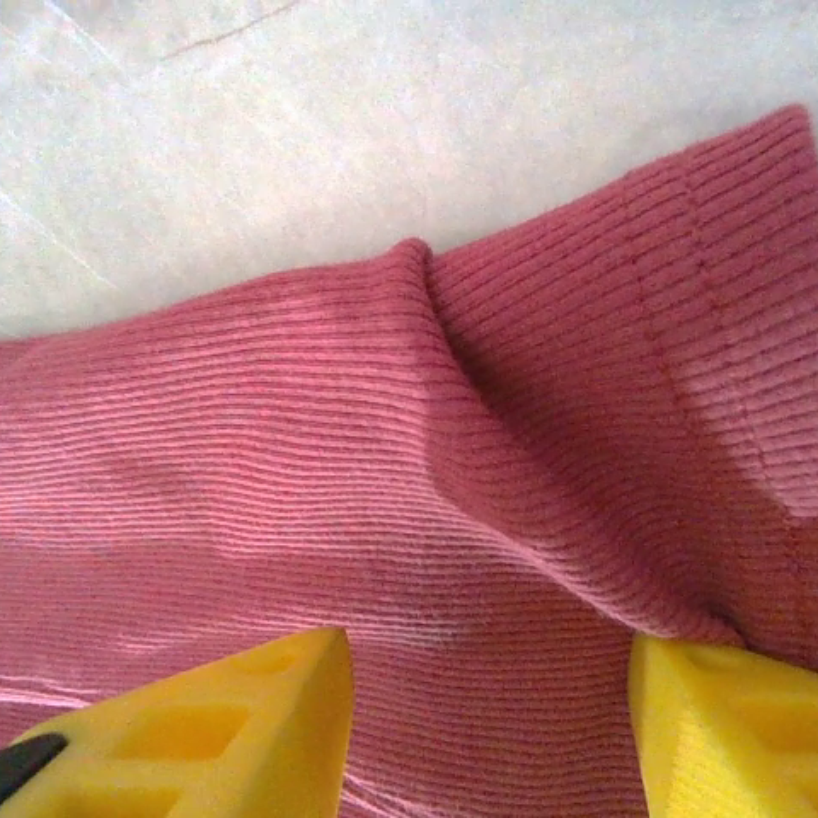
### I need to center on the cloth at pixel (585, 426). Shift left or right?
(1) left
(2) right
2

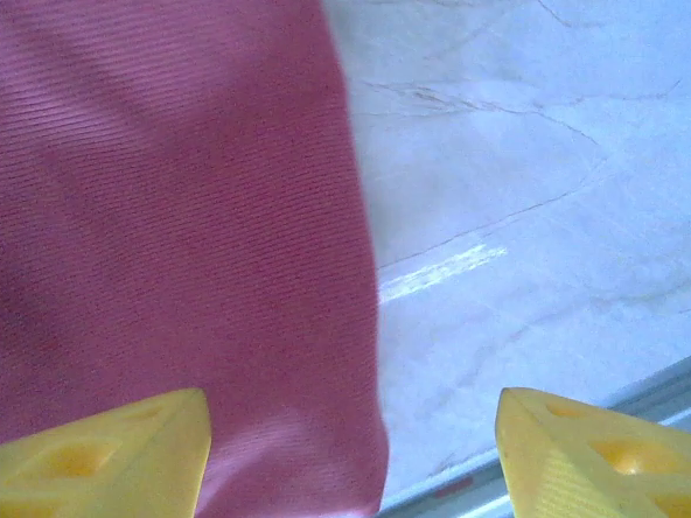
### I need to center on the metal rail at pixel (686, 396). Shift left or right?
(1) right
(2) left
1

